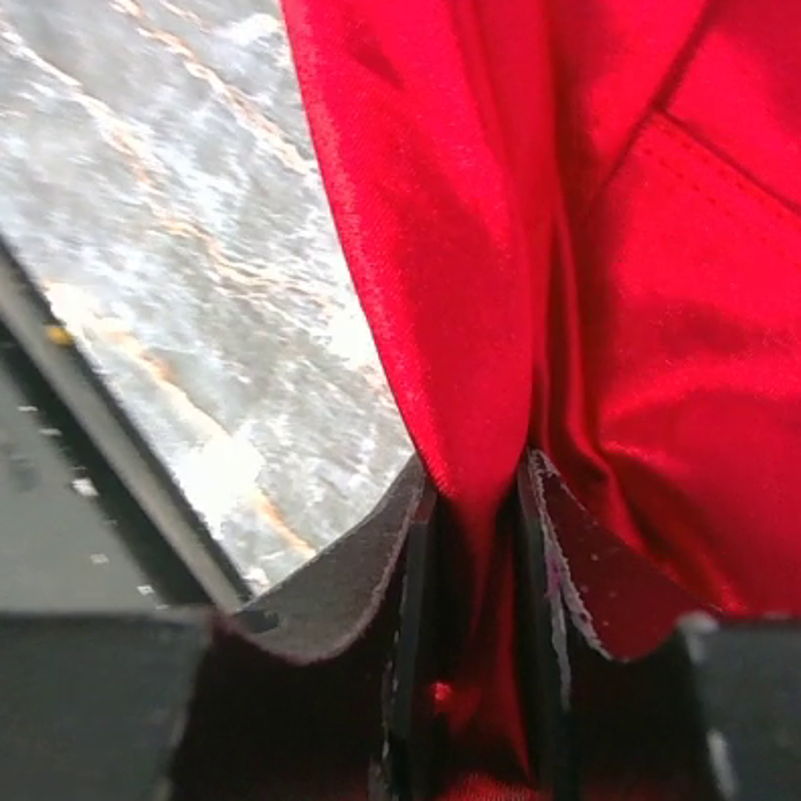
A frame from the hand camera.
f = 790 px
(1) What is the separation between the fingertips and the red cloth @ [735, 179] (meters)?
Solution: 0.069
